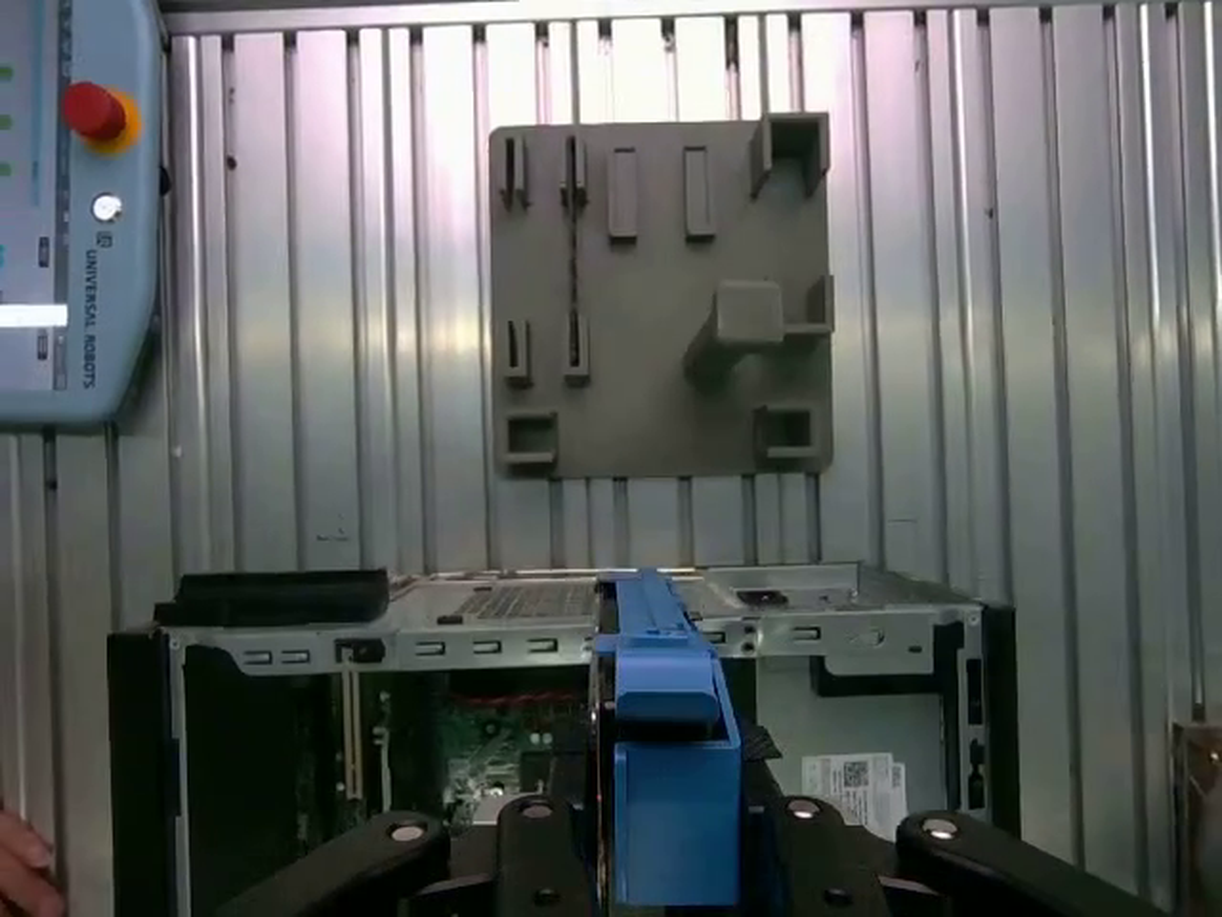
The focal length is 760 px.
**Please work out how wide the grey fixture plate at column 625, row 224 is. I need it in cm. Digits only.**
20.1

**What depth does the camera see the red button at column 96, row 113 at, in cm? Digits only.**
41.6

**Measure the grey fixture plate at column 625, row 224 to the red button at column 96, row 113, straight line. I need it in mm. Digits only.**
302

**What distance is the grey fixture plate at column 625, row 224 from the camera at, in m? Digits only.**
0.458

